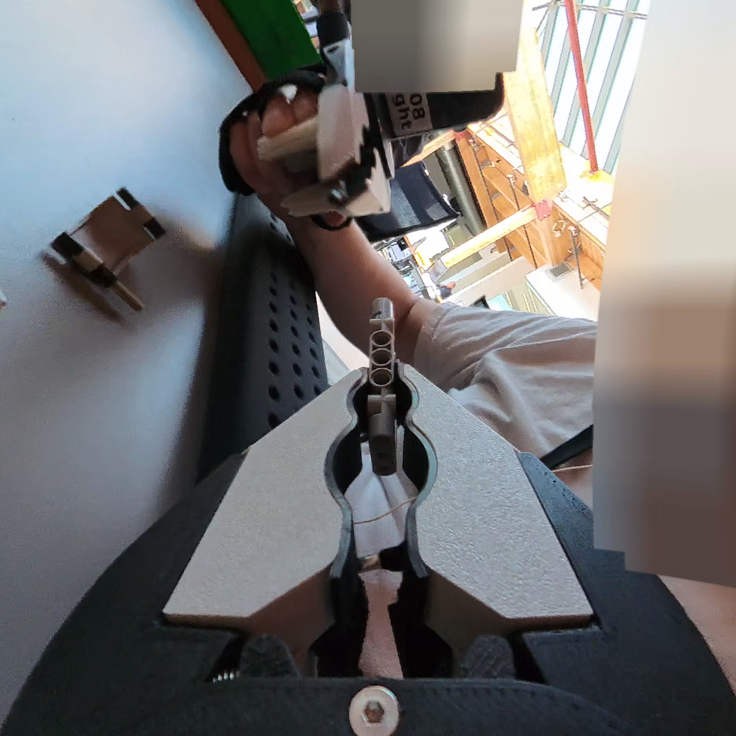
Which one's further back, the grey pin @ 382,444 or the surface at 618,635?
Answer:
the grey pin @ 382,444
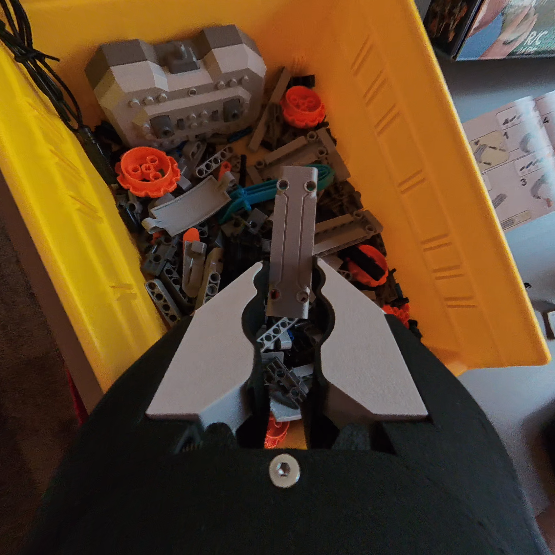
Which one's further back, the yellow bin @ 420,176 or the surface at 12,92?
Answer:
the yellow bin @ 420,176
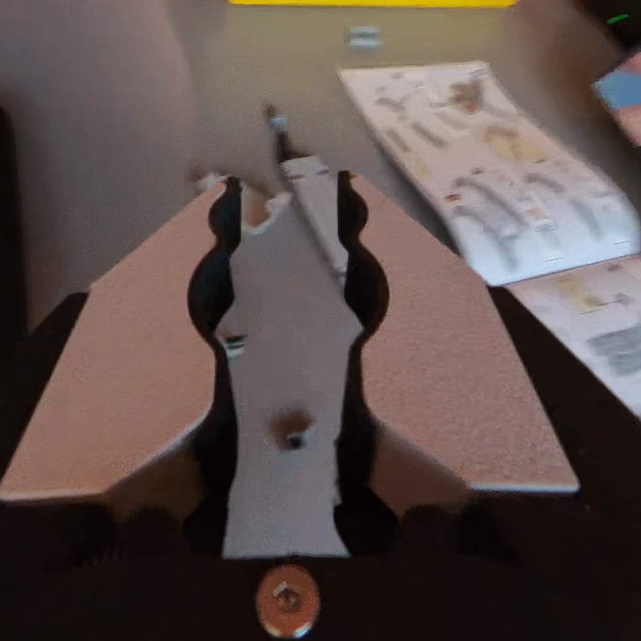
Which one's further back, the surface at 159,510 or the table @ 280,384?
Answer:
the table @ 280,384
